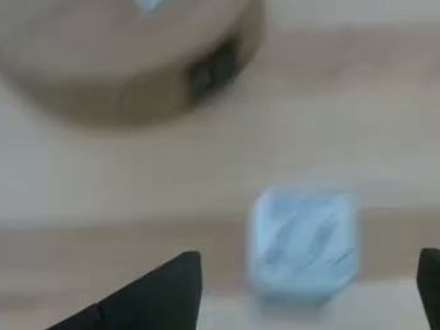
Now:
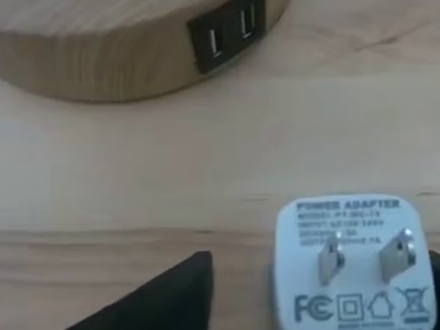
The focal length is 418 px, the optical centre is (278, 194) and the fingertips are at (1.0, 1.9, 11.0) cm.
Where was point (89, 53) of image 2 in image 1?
[112, 93]
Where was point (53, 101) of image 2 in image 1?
[84, 127]
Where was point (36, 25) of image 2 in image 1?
[75, 73]
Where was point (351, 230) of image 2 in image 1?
[307, 214]
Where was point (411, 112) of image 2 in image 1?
[350, 125]
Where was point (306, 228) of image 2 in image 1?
[277, 212]
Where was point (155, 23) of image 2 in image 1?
[163, 69]
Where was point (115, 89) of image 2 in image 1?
[130, 117]
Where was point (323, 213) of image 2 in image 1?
[289, 202]
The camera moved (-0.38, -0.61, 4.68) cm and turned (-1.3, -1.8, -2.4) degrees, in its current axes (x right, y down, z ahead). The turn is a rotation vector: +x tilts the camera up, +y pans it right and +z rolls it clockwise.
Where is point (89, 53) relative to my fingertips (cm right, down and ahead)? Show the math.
Match in image 1: (112, 93)
Lens distortion: small
With the camera's turn undone = (112, 93) rotated by (1.3, 1.8, 2.4) degrees = (131, 78)
Disparity in x = 131 − 89 = 42 px
Pixels from centre = 131 − 278 = -147 px
Depth = (focal length × move right − pixels from centre × move ahead) / disparity = (418 × (-0.38) − (-147) × 4.68) / 42 = (-158.84 − (-687.96)) / 42 = 529.12 / 42 = 12.6 cm
Right of the camera = (x − centre x) × depth / focal length = (89 − 278) × 12.6 / 418 = -5.7 cm
Down from the camera = (y − centre y) × depth / focal length = (53 − 194) × 12.6 / 418 = -4.3 cm
From the fingertips = (right, down, depth) − fingertips = (-5.7, -4.3, 12.6) − (1.0, 1.9, 11.0) = (-6.7, -6.2, 1.6) cm
Would the fingertips close on that exact spot? no
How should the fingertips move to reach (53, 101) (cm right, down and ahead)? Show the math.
Match in image 1: (84, 127)
Lens distortion: small
With the camera's turn undone = (84, 127) rotated by (1.3, 1.8, 2.4) degrees = (102, 111)
Disparity in x = 102 − 53 = 49 px
Pixels from centre = 102 − 278 = -176 px
Depth = (focal length × move right − pixels from centre × move ahead) / disparity = (418 × (-0.38) − (-176) × 4.68) / 49 = (-158.84 − (-823.68)) / 49 = 664.84 / 49 = 13.6 cm
Right of the camera = (x − centre x) × depth / focal length = (53 − 278) × 13.6 / 418 = -7.3 cm
Down from the camera = (y − centre y) × depth / focal length = (101 − 194) × 13.6 / 418 = -3.0 cm
From the fingertips = (right, down, depth) − fingertips = (-7.3, -3.0, 13.6) − (1.0, 1.9, 11.0) = (-8.3, -4.9, 2.6) cm
Would the fingertips close on that exact spot? no
